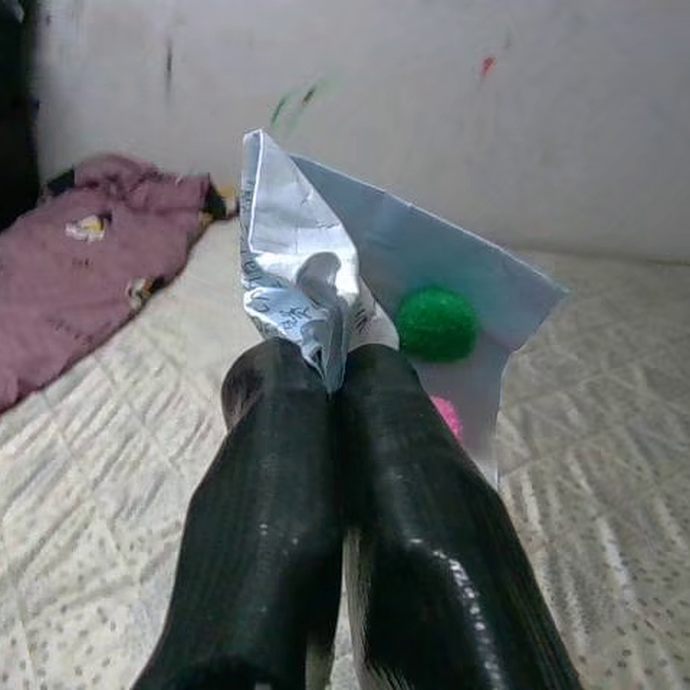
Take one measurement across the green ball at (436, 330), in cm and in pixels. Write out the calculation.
Physical span ≈ 1.8 cm
Opposite edges: (436, 286), (436, 362)
Span in the image = 362 − 286 = 76 px
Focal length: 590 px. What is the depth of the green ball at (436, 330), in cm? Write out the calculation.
Distance from the camera = focal length × physical span ÷ span in the image = 590 × 1.8 ÷ 76 = 14.0 cm
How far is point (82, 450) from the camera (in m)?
0.690
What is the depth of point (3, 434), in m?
0.715
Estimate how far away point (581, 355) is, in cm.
90.9
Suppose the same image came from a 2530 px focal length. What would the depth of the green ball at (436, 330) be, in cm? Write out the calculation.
Distance from the camera = focal length × physical span ÷ span in the image = 2530 × 1.8 ÷ 76 = 59.9 cm
